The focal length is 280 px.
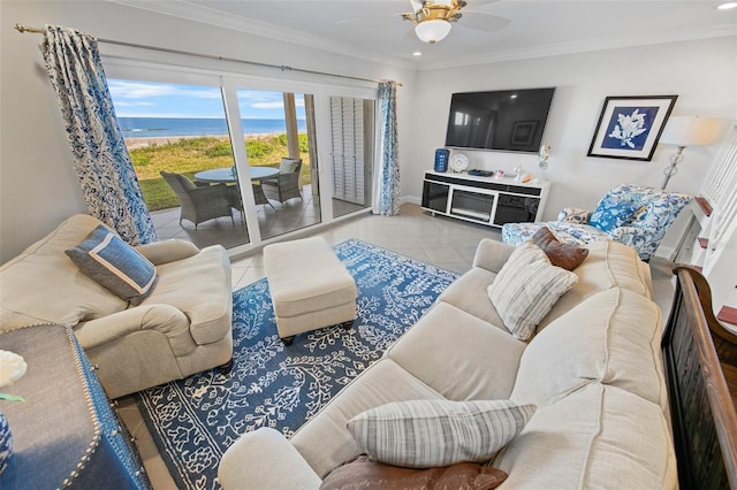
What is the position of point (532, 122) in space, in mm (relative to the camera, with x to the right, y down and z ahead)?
(2204, -1647, 3721)

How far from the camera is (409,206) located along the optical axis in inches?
206

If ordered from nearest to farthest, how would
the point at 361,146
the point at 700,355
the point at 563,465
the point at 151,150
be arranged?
the point at 563,465, the point at 700,355, the point at 151,150, the point at 361,146

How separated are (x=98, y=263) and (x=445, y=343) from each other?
1.99 meters

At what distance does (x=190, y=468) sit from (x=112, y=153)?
7.30 ft

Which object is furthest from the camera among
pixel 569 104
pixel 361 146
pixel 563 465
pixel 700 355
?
pixel 361 146

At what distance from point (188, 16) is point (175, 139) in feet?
3.37

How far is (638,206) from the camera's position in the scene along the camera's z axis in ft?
9.28

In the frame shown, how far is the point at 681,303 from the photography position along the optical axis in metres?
1.32

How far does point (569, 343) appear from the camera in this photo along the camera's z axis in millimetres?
1008

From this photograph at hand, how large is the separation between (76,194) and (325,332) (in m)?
2.24

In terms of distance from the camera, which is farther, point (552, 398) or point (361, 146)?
point (361, 146)

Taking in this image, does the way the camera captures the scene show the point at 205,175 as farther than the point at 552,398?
Yes

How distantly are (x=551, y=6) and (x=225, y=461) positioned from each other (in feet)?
11.7

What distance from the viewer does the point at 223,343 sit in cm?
169

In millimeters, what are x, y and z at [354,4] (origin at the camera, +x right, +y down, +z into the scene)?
(-120, -2007, 2305)

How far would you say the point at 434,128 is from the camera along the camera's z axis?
4.71 metres

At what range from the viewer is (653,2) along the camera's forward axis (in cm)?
221

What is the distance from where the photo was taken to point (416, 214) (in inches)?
188

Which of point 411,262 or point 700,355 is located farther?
point 411,262

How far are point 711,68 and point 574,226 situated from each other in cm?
201

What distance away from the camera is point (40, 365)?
3.30ft

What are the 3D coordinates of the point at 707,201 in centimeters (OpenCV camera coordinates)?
(339, -43, 277)
